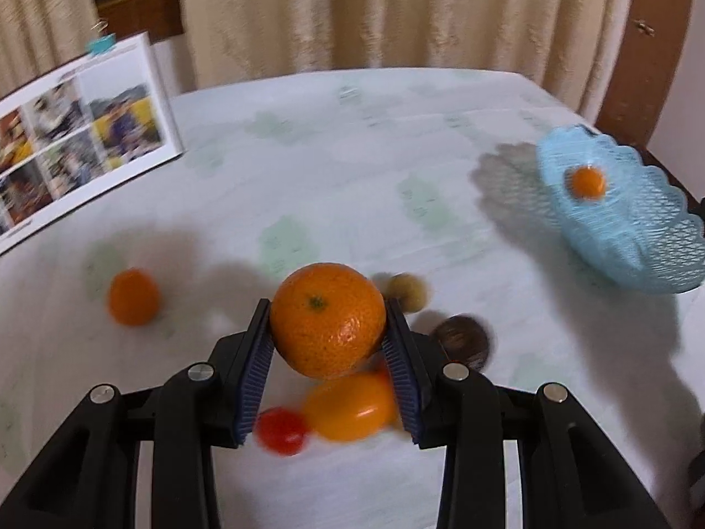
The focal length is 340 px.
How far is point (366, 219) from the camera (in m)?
0.27
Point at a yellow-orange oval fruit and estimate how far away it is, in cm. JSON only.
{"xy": [352, 406], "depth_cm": 14.0}
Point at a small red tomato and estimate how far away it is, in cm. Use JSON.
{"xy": [281, 430], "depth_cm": 14.2}
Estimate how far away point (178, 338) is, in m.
0.20
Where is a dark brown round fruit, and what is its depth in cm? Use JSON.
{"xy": [461, 340], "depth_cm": 17.0}
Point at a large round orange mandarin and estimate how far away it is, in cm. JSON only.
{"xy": [327, 320], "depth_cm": 9.7}
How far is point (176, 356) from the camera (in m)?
0.19
